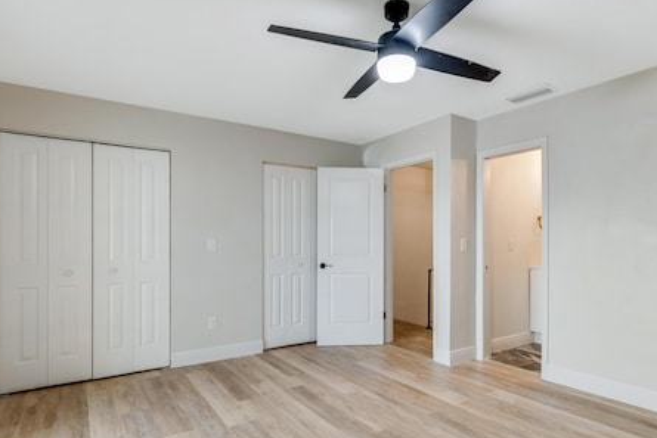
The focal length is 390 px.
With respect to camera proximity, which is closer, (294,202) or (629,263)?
(629,263)

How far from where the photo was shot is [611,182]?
9.43ft

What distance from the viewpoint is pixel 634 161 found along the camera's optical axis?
276cm

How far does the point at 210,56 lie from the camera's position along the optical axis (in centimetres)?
276

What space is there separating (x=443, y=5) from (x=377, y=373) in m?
2.90

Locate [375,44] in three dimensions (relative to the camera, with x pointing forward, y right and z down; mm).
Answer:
(1951, 240, -832)

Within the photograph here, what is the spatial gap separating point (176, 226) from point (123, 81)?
1.30 meters

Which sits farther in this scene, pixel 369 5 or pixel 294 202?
pixel 294 202

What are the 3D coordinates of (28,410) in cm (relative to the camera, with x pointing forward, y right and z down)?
(281, -211, 137)

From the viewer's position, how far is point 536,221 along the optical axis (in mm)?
4464

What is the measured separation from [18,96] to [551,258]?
4547mm

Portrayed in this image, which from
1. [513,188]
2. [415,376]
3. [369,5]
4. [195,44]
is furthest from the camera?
[513,188]

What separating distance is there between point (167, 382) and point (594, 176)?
12.8 ft

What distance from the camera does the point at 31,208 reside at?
3320 mm

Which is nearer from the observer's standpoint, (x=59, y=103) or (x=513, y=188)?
(x=59, y=103)

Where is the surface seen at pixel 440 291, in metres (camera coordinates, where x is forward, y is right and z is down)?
(3.78, 1.14, 0.73)

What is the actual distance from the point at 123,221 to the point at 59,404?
153cm

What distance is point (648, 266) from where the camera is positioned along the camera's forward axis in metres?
2.63

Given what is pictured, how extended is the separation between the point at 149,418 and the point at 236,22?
2574 mm

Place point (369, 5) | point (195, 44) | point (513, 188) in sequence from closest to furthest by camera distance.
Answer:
point (369, 5)
point (195, 44)
point (513, 188)

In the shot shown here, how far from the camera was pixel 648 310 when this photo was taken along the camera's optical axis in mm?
2603

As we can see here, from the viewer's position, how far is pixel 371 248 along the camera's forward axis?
178 inches

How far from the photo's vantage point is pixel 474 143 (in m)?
3.92
